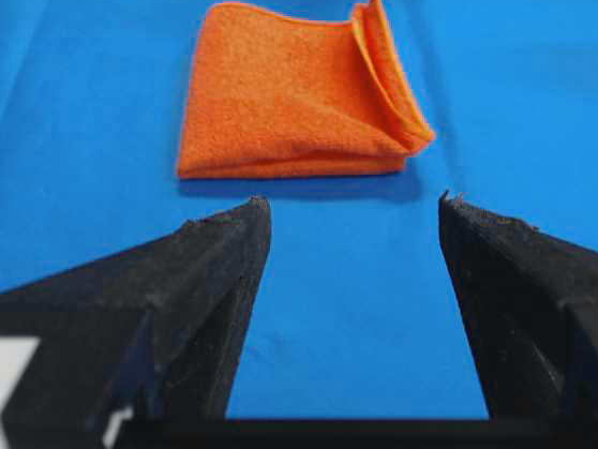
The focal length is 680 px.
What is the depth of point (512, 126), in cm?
44.6
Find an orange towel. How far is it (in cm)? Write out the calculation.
Location: (294, 95)
Opposite edges: (191, 84), (405, 77)
Size in the image = √((405 − 191)² + (84 − 77)²) = 214 px
Actual size ≈ 13.5 cm
Distance from the camera = focal length × actual size ÷ size in the image = 680 × 13.5 ÷ 214 = 42.9 cm
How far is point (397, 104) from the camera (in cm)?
41.2
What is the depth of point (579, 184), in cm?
41.4
